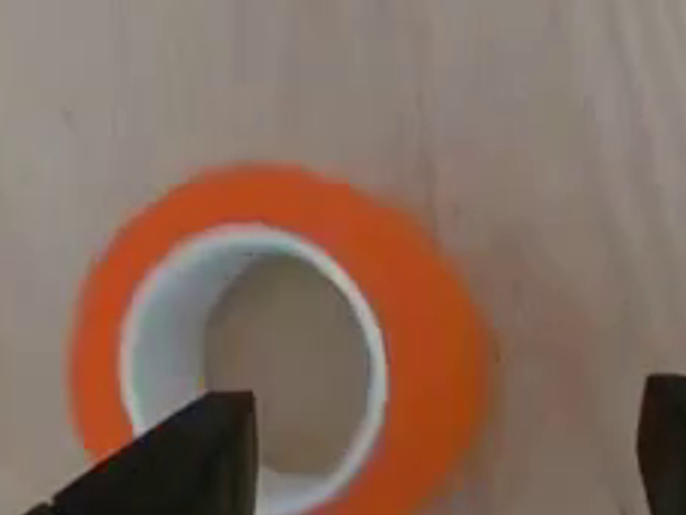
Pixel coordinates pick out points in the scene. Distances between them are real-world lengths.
how far away is pixel column 124, row 335 from pixel column 257, row 239
My estimate is 2.7 cm.
Please determine how far apart pixel column 522, row 489 and pixel column 43, row 109 are.
Straight line: 11.4 cm.
which one closer to camera, pixel column 579, row 362 or pixel column 43, row 109?
Pixel column 579, row 362 is nearer.
How much is the distance from pixel column 203, row 31 to pixel column 579, row 362?
Around 8.9 cm.
Work out how far pixel column 257, row 239 is from the camera's viewpoint.
It's roughly 14.8 cm from the lens.
